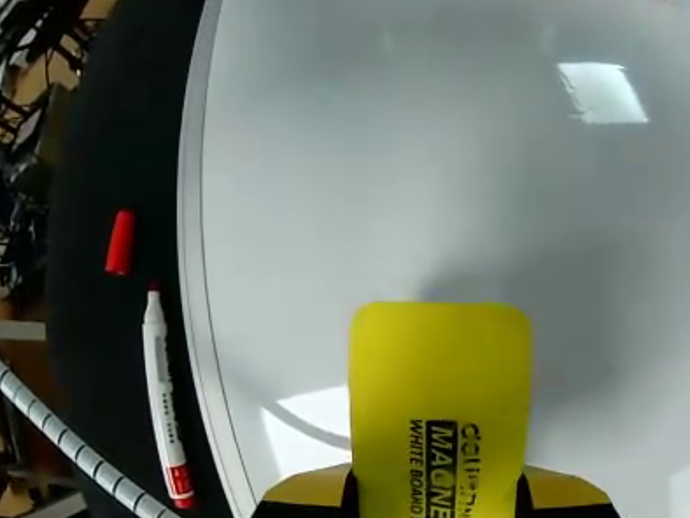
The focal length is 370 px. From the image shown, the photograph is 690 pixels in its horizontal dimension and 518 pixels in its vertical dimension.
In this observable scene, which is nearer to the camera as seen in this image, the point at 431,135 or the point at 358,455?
the point at 358,455

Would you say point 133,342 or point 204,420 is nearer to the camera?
point 204,420

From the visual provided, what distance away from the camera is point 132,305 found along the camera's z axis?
0.204 m

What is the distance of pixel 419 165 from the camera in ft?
0.572

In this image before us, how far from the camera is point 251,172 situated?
194 millimetres

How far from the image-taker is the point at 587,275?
0.479 feet

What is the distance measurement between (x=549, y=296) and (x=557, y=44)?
162 millimetres

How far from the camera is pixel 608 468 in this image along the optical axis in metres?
0.124

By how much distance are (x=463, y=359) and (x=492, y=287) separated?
3.22 inches

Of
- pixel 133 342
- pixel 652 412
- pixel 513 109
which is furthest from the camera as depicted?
pixel 133 342

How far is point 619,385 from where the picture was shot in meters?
0.132

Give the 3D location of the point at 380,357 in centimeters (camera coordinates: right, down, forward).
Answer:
(0.9, 2.4, 8.9)

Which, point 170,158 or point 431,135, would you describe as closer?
point 431,135

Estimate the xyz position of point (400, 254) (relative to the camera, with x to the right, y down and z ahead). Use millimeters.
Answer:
(25, -2, 167)

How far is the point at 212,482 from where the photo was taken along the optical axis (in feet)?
0.560

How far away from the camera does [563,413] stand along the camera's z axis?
13.6cm

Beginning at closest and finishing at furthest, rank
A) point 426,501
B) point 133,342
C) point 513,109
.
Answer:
1. point 426,501
2. point 513,109
3. point 133,342

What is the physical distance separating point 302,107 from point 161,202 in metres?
0.101

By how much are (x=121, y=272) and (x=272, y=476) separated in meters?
0.151

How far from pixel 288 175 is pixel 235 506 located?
17.7cm

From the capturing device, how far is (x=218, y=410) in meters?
0.173

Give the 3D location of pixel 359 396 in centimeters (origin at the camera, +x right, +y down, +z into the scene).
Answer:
(0.3, 3.4, 8.8)

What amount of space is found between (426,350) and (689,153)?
0.211 metres
